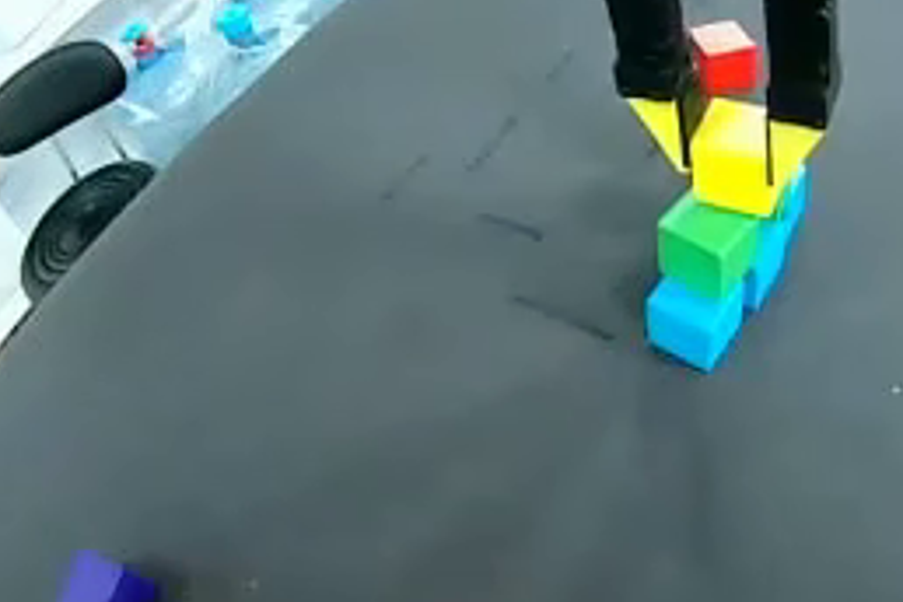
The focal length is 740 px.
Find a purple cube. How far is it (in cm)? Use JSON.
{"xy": [103, 593], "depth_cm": 27.9}
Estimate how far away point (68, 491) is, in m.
0.35
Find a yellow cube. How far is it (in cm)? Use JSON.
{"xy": [733, 145], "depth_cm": 23.8}
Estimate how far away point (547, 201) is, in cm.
36.3
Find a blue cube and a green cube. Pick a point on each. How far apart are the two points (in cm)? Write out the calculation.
Blue cube: at (694, 327), depth ≈ 27.8 cm
Green cube: at (708, 243), depth ≈ 25.6 cm
Offset across the image ≈ 2.9 cm
Depth offset = 27.8 - 25.6 = 2.2 cm
Straight-line distance = √(offset across the image² + depth offset²) = √(2.9² + 2.2²) = 3.6 cm
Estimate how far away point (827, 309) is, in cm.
29.7
